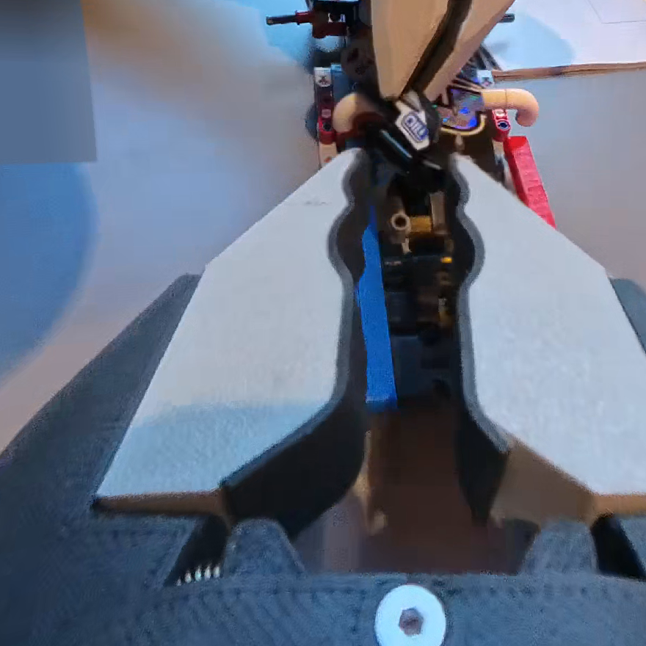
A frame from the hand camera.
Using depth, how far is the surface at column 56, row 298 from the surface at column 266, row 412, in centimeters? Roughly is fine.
19 centimeters
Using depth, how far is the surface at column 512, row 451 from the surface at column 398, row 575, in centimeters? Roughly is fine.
14 centimeters
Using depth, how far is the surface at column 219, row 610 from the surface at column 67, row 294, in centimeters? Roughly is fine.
20 centimeters
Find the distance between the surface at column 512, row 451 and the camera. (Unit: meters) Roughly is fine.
0.07 meters
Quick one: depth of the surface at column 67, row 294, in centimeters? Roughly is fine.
24 centimeters
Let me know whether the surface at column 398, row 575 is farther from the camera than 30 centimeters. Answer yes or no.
no
